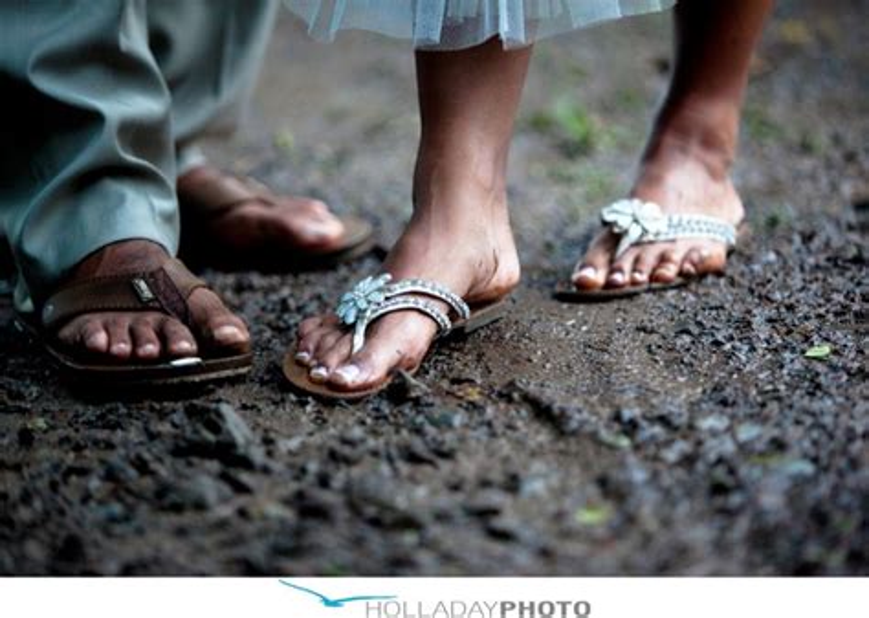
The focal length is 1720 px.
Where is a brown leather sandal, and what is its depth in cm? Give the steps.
Pixel: (131, 299)
Edges: (19, 316), (250, 353)
Size in the image = √((250 - 19)² + (353 - 316)²) = 234 px
True size ≈ 17.2 cm
Distance = focal length · true size / size in the image = 1720 · 17.2 / 234 = 126.4 cm
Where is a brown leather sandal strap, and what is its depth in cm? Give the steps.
Pixel: (125, 296)
Edges: (43, 307), (204, 283)
Size in the image = √((204 - 43)² + (307 - 283)²) = 163 px
True size ≈ 12.0 cm
Distance = focal length · true size / size in the image = 1720 · 12.0 / 163 = 126.6 cm
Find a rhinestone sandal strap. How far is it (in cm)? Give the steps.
Pixel: (660, 224)
Edges: (602, 219), (736, 231)
Size in the image = √((736 - 602)² + (231 - 219)²) = 135 px
True size ≈ 11.3 cm
Distance = focal length · true size / size in the image = 1720 · 11.3 / 135 = 144.0 cm
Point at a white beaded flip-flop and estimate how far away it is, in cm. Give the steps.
Pixel: (382, 305)
Edges: (285, 367), (506, 299)
Size in the image = √((506 - 285)² + (367 - 299)²) = 231 px
True size ≈ 17.0 cm
Distance = focal length · true size / size in the image = 1720 · 17.0 / 231 = 126.6 cm
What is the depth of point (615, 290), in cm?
140.2
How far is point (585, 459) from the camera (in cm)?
112.1
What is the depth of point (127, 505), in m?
1.098
